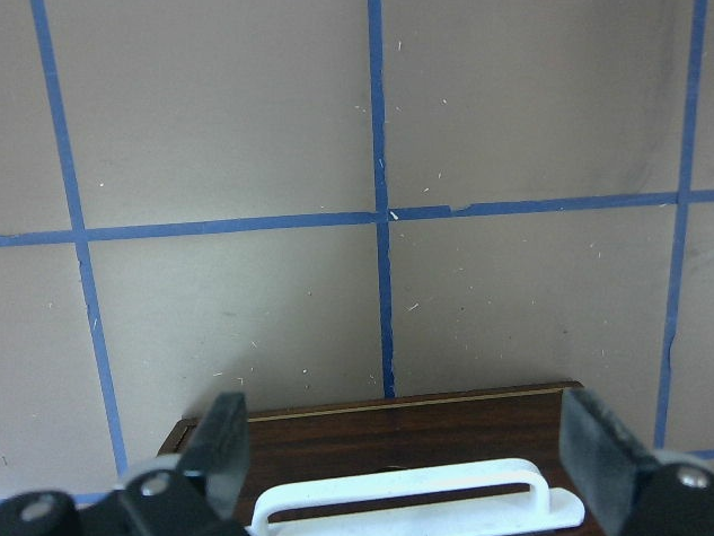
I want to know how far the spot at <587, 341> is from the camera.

Looks like 44.7 cm.

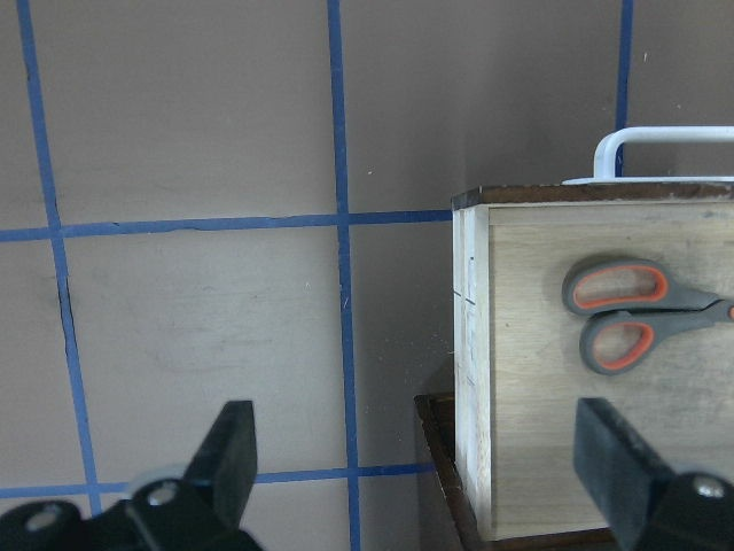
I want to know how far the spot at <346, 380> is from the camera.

Looks like 48.4 cm.

